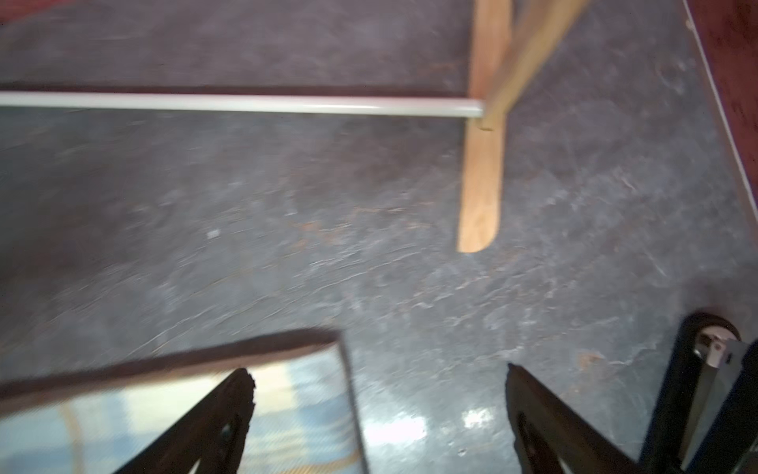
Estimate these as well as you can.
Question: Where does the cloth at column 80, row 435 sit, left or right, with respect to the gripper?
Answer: Left

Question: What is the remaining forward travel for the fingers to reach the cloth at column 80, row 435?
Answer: 7.4cm

